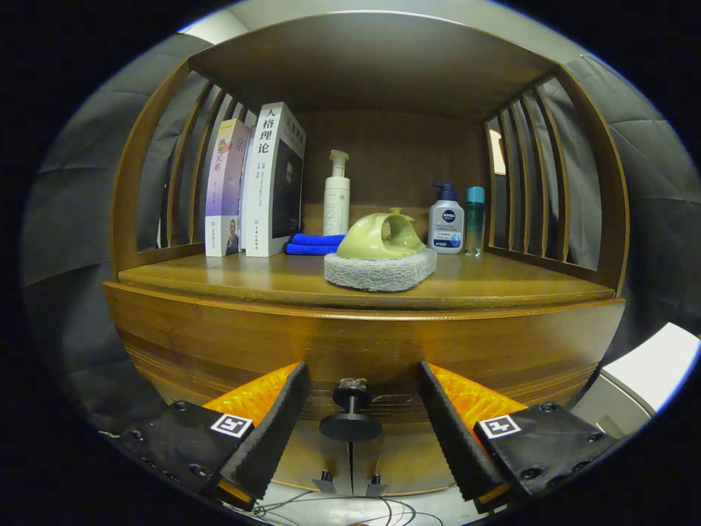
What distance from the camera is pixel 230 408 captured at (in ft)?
0.26

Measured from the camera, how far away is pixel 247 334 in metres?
0.14

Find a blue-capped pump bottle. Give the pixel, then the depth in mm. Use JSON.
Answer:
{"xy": [446, 219], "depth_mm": 367}

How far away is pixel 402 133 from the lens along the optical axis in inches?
17.09

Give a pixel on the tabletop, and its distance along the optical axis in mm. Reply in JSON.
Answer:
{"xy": [247, 277], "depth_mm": 180}

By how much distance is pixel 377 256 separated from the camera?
16.4 centimetres

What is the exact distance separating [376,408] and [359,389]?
3.3 centimetres

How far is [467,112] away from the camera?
372mm

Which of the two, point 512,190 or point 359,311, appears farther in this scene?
point 512,190

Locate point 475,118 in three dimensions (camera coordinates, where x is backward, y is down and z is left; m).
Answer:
(-0.389, -0.380, -0.267)

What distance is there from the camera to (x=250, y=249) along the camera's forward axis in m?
0.30

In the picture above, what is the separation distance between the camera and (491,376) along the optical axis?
12.9 centimetres

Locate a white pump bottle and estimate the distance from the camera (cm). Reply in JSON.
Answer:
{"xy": [336, 193], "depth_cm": 37.1}

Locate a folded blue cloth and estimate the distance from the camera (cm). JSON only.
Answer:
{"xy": [313, 242], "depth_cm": 32.9}

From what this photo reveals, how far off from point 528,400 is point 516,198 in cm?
36.2

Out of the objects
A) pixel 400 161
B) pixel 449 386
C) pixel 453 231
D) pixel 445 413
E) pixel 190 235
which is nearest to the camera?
pixel 445 413

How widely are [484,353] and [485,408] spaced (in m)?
0.06

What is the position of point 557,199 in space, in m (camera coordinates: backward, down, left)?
(-0.218, -0.103, -0.271)

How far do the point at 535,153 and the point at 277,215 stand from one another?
1.312ft

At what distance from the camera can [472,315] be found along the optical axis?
0.430ft

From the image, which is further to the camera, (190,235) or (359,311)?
(190,235)
